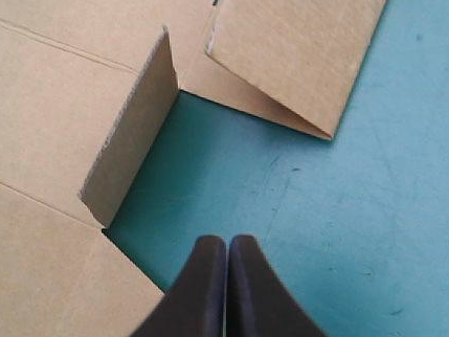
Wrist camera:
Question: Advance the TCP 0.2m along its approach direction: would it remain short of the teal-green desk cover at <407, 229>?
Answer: no

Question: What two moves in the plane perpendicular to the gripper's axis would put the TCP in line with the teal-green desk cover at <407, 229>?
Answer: It's 10.0cm right and 7.4cm down.

